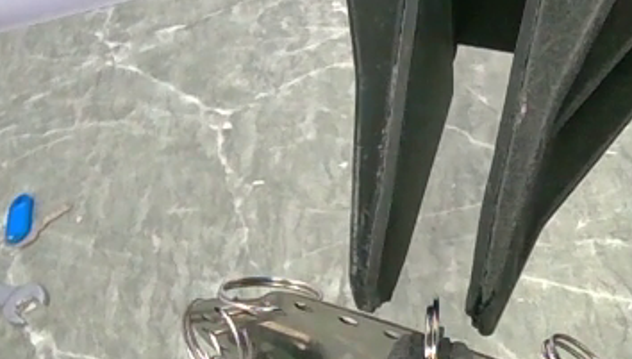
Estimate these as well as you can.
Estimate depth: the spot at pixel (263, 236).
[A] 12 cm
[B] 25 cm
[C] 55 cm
[C]
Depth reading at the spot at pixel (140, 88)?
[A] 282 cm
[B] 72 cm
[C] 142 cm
[B]
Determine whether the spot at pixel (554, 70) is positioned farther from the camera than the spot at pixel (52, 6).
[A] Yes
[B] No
[B]
